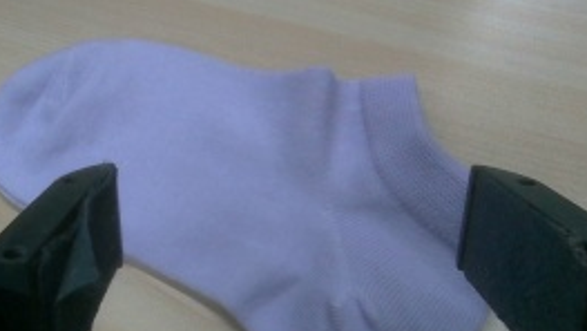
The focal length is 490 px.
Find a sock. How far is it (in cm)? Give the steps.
Location: (293, 184)
Edge pixels: (189, 288), (325, 70)
Span in the image = sqrt((325 - 189)^2 + (288 - 70)^2) = 257 px
Physical span ≈ 8.6 cm
Depth = focal length * physical span / span in the image = 490 * 8.6 / 257 = 16.4 cm
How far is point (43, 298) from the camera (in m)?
0.06
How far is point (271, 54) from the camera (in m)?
0.20
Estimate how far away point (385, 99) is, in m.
0.16
